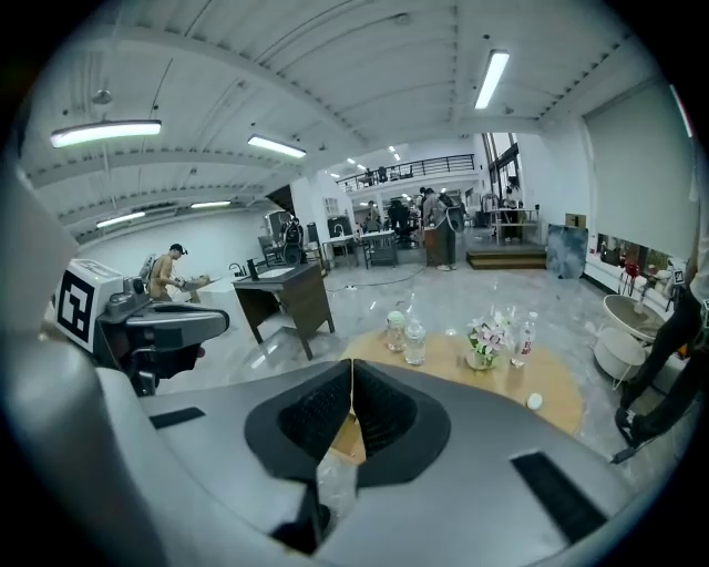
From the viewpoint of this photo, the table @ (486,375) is 0.48 m away.
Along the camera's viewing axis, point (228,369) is 1.34 m out.
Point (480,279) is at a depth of 2.24 m.
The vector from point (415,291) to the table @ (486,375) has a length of 1.88 m.
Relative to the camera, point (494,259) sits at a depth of 2.55 m.
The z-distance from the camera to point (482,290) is 1.93 m.
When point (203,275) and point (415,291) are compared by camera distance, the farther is point (203,275).
